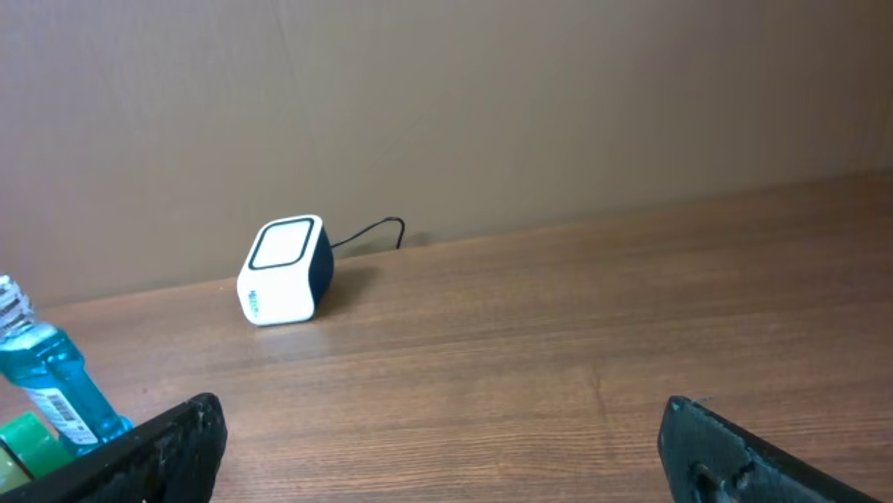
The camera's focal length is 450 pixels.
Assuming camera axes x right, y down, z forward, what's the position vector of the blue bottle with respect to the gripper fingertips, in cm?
[-27.2, 3.9, 21.0]
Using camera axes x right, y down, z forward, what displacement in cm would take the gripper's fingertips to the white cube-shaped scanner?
[-17.5, -0.2, 40.7]
